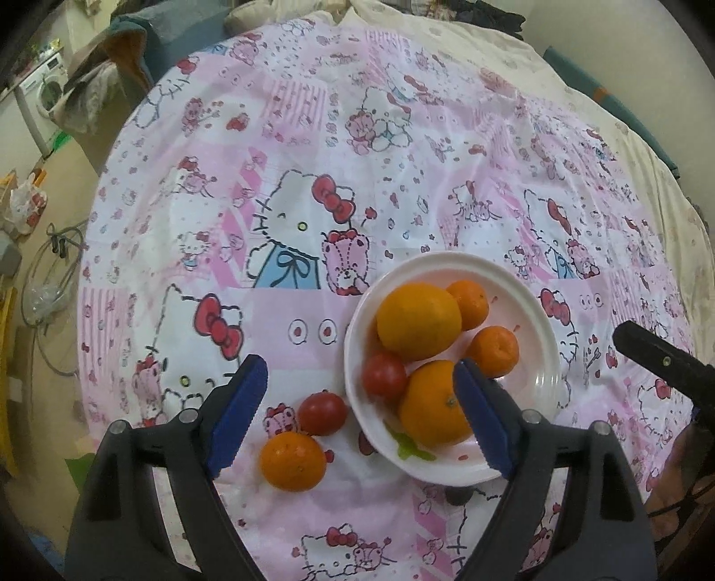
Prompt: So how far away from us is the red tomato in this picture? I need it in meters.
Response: Estimated at 0.174 m.

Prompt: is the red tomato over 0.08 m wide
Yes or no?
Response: No

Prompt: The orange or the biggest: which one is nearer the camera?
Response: Looks like the orange.

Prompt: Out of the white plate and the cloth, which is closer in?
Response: The white plate is closer to the camera.

